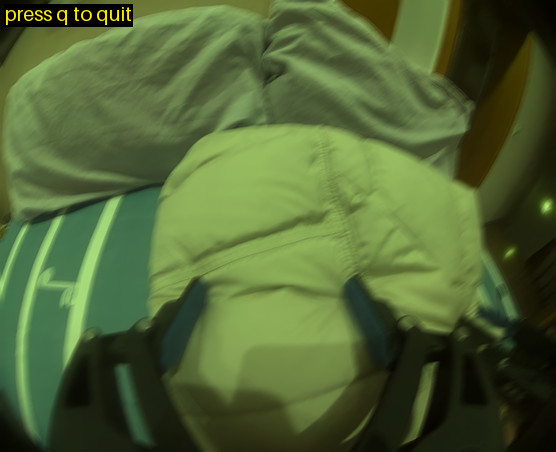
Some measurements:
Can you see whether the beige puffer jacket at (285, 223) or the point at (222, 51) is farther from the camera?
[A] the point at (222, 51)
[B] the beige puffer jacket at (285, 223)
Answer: [A] the point at (222, 51)
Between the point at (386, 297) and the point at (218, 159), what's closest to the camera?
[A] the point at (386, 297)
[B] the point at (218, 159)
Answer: [A] the point at (386, 297)
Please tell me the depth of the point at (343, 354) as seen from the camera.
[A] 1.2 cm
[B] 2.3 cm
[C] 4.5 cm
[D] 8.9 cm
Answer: [D] 8.9 cm
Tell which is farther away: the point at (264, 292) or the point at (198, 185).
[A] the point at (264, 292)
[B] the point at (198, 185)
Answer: [B] the point at (198, 185)
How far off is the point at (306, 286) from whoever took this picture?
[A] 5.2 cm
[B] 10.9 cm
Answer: [B] 10.9 cm
